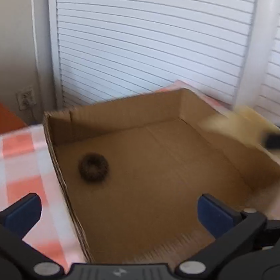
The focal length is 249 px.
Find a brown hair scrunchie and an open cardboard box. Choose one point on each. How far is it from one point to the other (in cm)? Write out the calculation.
Brown hair scrunchie: at (93, 167), depth ≈ 32.9 cm
Open cardboard box: at (206, 110), depth ≈ 39.0 cm
Offset in the image plane ≈ 19.6 cm
Depth offset = 39.0 - 32.9 = 6.1 cm
Distance = √(offset in the image plane² + depth offset²) = √(19.6² + 6.1²) = 20.5 cm
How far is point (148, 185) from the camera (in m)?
0.32
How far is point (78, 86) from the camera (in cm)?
93.1
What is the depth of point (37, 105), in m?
1.05
